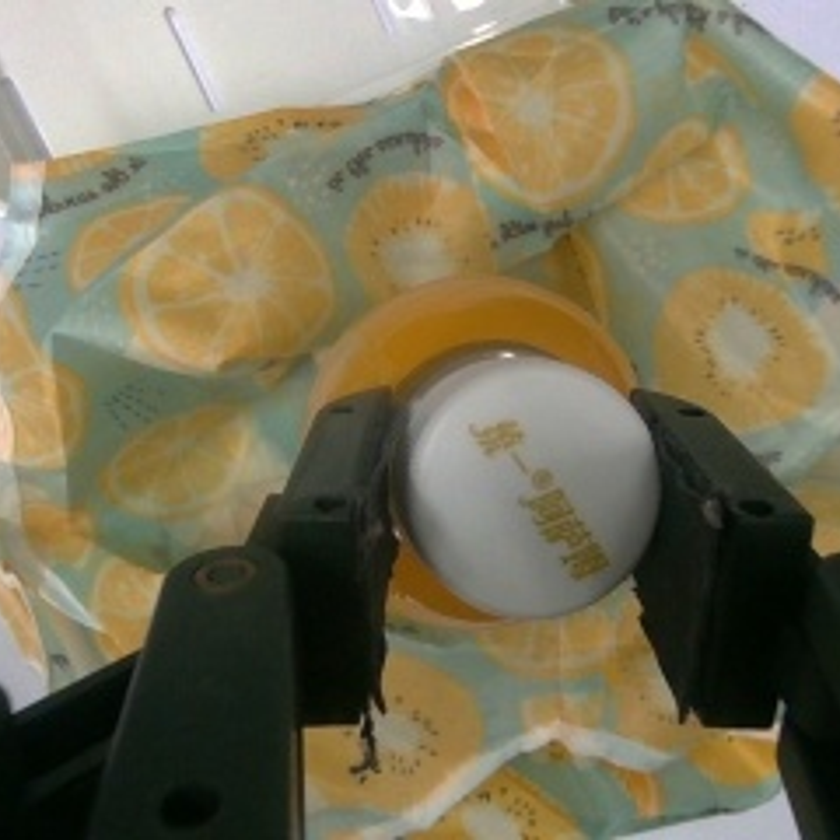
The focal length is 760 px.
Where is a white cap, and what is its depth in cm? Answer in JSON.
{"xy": [530, 481], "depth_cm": 9.3}
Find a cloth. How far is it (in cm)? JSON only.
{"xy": [628, 159], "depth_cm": 20.3}
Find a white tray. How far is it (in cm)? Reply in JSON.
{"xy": [40, 78], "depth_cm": 23.5}
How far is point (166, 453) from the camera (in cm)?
23.4
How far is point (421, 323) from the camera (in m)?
0.127
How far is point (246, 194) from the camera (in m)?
0.171
